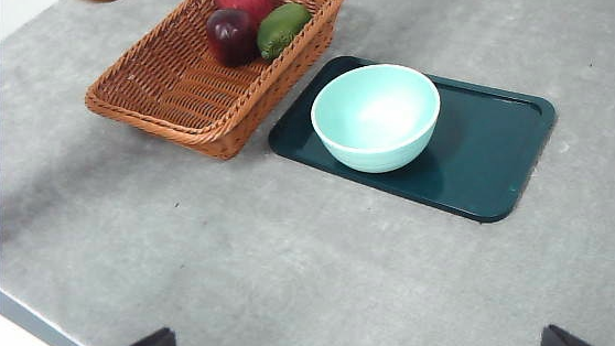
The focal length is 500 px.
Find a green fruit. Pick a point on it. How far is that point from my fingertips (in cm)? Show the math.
Where the fingertips would meet: pixel (362, 342), depth ≈ 12.3 cm
Green fruit: pixel (281, 26), depth ≈ 56.0 cm
Ahead = object depth - fingertip depth = 56.0 - 12.3 = 43.7 cm
Right of the fingertips ≈ -8.7 cm
Down from the fingertips ≈ -25.0 cm
Total distance = √(ahead² + right² + down²) = √(43.7² + (-8.7)² + (-25.0)²) = 51.1 cm
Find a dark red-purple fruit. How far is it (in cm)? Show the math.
Location: (230, 34)
Opposite edges: (207, 38), (256, 36)
Size in pixels = √((256 - 207)² + (38 - 36)²) = 49 px
Actual size ≈ 5.5 cm
Distance = focal length × actual size / size in pixels = 500 × 5.5 / 49 = 56.1 cm
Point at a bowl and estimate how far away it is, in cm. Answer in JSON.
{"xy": [374, 115], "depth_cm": 50.6}
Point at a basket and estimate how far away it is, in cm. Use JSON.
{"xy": [207, 71], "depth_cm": 61.1}
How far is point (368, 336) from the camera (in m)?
0.392
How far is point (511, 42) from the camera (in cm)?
57.6
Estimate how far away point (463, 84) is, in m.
0.540
